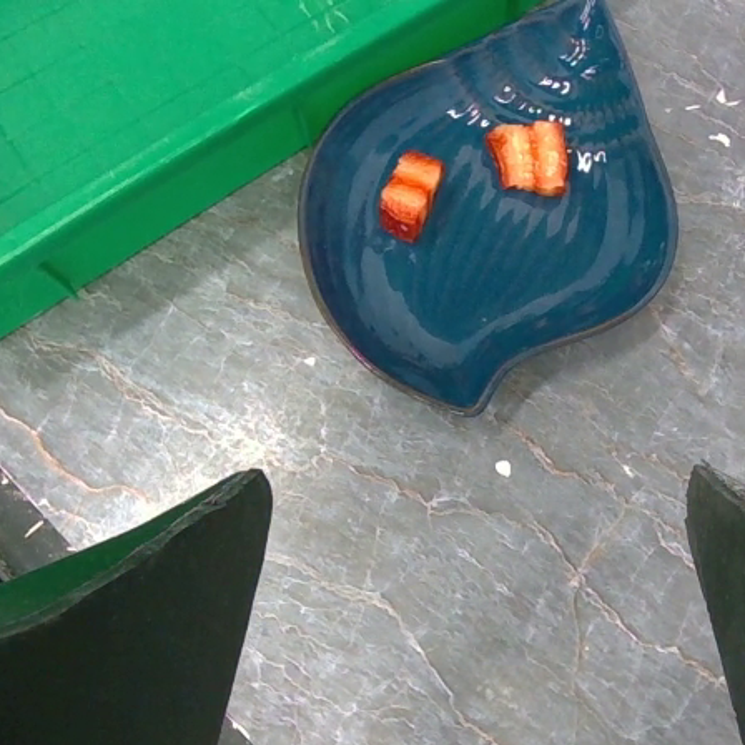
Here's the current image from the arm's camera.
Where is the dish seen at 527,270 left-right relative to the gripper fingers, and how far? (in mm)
Right 23 mm.
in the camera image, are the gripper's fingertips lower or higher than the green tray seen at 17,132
Lower.
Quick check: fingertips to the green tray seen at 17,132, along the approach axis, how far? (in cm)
About 23.0 cm.
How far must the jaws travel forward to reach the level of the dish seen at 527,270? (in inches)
About 6.7 in.
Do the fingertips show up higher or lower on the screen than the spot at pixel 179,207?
Lower.
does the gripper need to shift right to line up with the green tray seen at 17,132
No.
